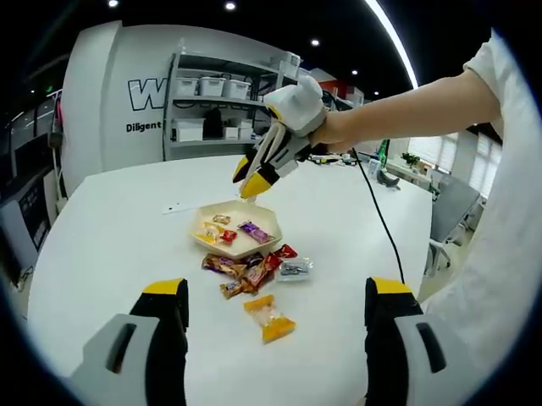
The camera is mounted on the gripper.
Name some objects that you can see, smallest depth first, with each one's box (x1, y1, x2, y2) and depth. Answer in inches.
- yellow candy packet: [244, 294, 296, 343], 8.0 in
- brown candy packet: [202, 254, 246, 279], 11.6 in
- clear plastic packet: [276, 258, 313, 282], 12.7 in
- purple candy packet: [241, 252, 263, 269], 13.1 in
- yellow candy packet: [196, 222, 225, 244], 14.1 in
- red candy packet: [274, 244, 298, 259], 14.4 in
- purple candy packet: [238, 222, 274, 244], 15.2 in
- beige hexagonal tray: [190, 200, 282, 259], 19.3 in
- white storage bin: [175, 78, 198, 97], 63.1 in
- white storage bin: [199, 77, 225, 96], 67.9 in
- gray metal shelf: [173, 96, 265, 108], 68.3 in
- white storage bin: [174, 118, 204, 142], 73.0 in
- white storage bin: [223, 80, 251, 100], 75.1 in
- white storage bin: [272, 52, 301, 79], 87.4 in
- white storage bin: [224, 127, 239, 140], 98.0 in
- white storage bin: [239, 128, 253, 140], 102.2 in
- green potted plant: [401, 152, 420, 169], 114.6 in

